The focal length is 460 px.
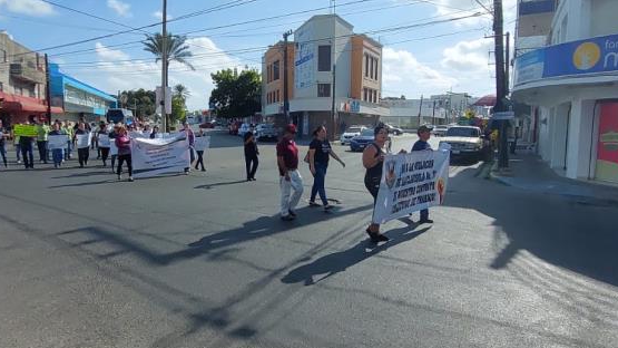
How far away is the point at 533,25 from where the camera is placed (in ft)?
118

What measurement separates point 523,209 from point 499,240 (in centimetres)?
318

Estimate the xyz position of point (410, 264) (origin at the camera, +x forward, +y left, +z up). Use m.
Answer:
(5.68, -1.23, -1.10)

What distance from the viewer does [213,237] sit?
22.0 ft

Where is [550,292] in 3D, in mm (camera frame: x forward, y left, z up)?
(4910, -2519, -1232)

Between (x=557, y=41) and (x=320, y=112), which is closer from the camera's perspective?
(x=557, y=41)

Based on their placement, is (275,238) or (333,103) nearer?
(275,238)

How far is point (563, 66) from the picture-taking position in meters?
13.0

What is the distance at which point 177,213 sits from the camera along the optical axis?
27.3ft

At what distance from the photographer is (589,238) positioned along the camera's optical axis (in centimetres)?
732

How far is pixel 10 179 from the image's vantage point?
42.1 feet

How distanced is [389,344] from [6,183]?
1204 cm

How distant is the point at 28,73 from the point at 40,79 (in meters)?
3.04

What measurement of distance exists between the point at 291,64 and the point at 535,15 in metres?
23.0

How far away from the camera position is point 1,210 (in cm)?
843

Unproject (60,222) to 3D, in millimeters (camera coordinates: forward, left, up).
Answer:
(7483, 4117, -795)

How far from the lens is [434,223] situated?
8.03 meters

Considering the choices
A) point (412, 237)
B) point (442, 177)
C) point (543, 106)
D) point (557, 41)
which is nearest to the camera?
point (412, 237)

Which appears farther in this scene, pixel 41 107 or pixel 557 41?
pixel 41 107

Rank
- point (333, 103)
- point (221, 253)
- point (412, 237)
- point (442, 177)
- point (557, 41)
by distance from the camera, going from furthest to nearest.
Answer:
point (333, 103)
point (557, 41)
point (442, 177)
point (412, 237)
point (221, 253)

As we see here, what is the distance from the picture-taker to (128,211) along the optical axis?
334 inches

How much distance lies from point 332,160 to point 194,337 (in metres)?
17.2

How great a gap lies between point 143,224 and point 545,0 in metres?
35.0
